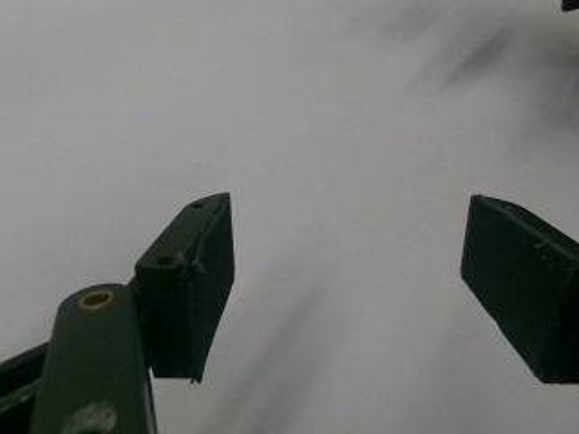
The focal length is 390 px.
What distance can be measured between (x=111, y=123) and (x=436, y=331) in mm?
194

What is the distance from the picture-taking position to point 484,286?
97mm

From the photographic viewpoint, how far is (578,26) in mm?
371

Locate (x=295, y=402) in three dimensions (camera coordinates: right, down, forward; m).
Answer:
(0.002, 0.068, 0.144)

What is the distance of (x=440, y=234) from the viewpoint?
0.199 meters

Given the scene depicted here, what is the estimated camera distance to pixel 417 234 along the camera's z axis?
0.648 ft

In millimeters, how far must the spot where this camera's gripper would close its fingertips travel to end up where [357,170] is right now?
113

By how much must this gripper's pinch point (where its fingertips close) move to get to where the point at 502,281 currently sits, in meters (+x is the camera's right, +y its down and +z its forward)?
(0.034, 0.013, -0.022)

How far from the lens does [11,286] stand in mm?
156

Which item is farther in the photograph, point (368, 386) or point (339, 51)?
point (339, 51)

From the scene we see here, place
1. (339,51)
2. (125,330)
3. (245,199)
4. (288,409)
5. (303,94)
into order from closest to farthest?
1. (125,330)
2. (288,409)
3. (245,199)
4. (303,94)
5. (339,51)

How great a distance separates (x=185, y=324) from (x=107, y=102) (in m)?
0.191

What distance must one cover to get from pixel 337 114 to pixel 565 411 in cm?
18.9

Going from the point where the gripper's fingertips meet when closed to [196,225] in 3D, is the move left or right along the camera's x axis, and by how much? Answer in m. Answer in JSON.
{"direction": "left", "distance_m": 0.036}

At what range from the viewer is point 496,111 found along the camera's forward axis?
0.271 metres

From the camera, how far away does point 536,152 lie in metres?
0.250

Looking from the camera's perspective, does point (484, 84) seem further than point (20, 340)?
Yes

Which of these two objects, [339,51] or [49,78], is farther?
[339,51]

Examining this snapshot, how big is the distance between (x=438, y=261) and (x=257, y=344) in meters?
0.096

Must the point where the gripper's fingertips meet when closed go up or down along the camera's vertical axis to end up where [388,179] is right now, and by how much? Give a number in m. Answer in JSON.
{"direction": "up", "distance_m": 0.023}

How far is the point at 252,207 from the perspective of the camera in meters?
0.194

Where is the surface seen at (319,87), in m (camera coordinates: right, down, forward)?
(0.020, -0.086, 0.259)

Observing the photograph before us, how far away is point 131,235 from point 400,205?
0.438 feet

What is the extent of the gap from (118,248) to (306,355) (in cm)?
9.1

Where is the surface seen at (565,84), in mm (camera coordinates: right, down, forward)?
(225, -108, 306)

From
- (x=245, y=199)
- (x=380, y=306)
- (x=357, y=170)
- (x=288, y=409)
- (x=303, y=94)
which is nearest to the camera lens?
(x=288, y=409)

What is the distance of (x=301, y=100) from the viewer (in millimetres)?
248
